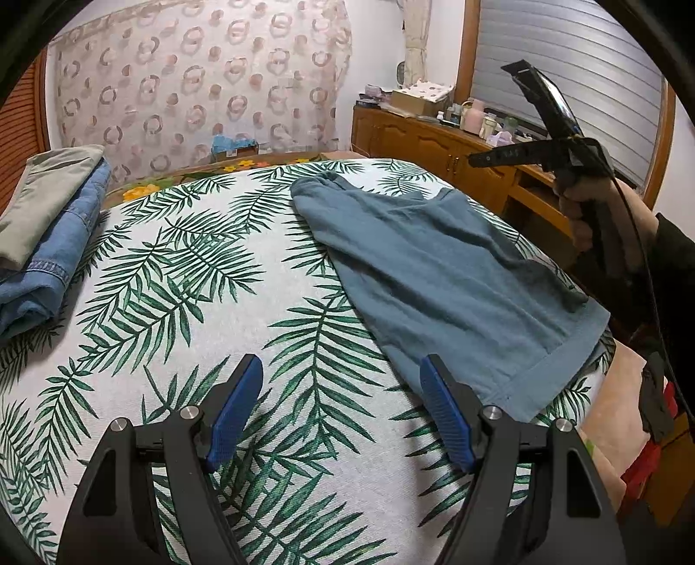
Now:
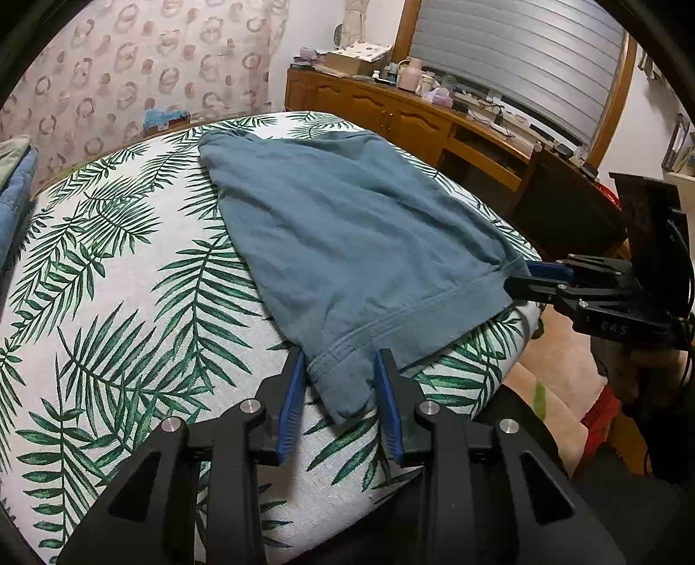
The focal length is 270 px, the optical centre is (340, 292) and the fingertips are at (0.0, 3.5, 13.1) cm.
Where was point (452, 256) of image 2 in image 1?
[543, 323]
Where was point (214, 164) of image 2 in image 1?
[315, 219]
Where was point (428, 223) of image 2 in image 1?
[520, 289]
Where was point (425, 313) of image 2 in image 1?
[529, 382]
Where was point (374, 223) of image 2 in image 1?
[478, 290]
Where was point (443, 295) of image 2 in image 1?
[541, 363]
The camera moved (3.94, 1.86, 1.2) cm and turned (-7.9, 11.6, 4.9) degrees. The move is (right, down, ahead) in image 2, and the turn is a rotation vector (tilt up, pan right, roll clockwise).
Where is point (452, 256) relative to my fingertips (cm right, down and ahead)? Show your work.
Same point in image 1: (543, 323)
Lens distortion: too large to triangulate
Depth by eye ≈ 17.7 cm
Right of the camera ≈ 7.8 cm
Down from the camera ≈ -2.5 cm
From the fingertips = (right, down, depth) - fingertips = (7.8, -2.5, 17.7) - (0.0, 3.5, 13.1) = (7.8, -6.0, 4.6) cm
Between the fingers? no
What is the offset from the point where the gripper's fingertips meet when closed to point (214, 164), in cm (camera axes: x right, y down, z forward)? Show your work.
Same point in image 1: (315, 219)
Lens distortion: too large to triangulate
Depth by eye ≈ 20.6 cm
Right of the camera ≈ -11.4 cm
Down from the camera ≈ -11.6 cm
From the fingertips = (right, down, depth) - fingertips = (-11.4, -11.6, 20.6) - (0.0, 3.5, 13.1) = (-11.4, -15.1, 7.5) cm
Between the fingers? no
